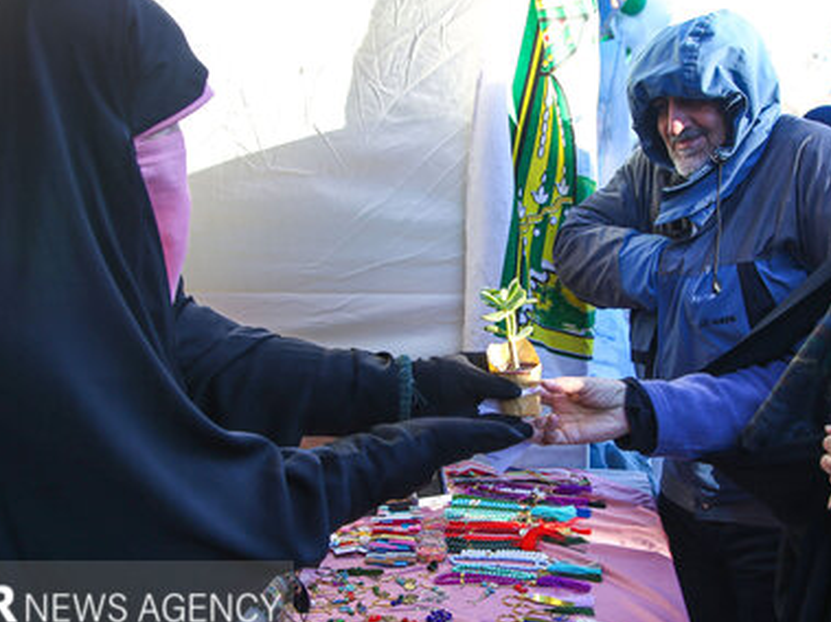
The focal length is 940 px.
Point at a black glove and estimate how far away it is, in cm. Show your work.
Pixel: (454, 386)
Edges: (417, 386), (518, 388)
Size in pixels = √((518 − 417)² + (388 − 386)²) = 101 px
Real size ≈ 16.9 cm
Distance from the camera = focal length × real size ÷ size in pixels = 940 × 16.9 ÷ 101 = 157.3 cm
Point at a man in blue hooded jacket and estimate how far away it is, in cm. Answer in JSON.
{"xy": [713, 288], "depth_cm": 172.9}
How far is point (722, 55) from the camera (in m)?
1.769
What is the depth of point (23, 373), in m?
0.954
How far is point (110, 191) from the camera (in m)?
1.051
